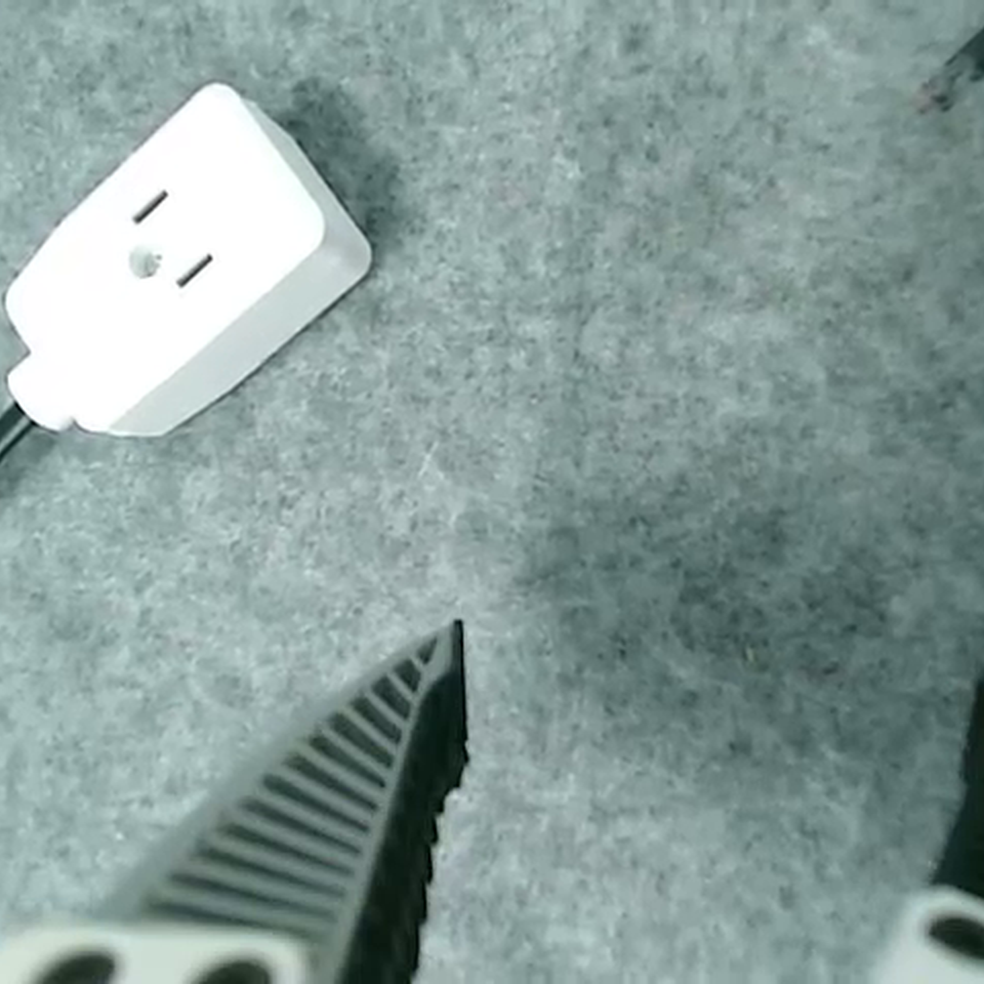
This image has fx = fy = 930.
Physically, the single white socket is about 4.8 cm in length.
In camera coordinates, the single white socket has a depth of 10.8 cm.
